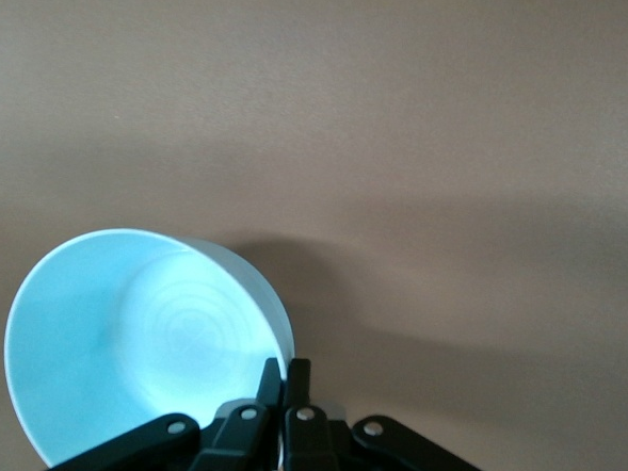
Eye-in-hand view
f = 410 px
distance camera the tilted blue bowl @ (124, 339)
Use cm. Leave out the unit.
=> 19.9
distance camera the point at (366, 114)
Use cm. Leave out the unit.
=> 20.0
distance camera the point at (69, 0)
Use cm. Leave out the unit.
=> 22.3
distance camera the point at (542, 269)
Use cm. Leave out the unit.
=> 19.5
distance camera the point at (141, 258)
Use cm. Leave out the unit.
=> 18.8
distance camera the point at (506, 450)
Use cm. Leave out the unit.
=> 21.5
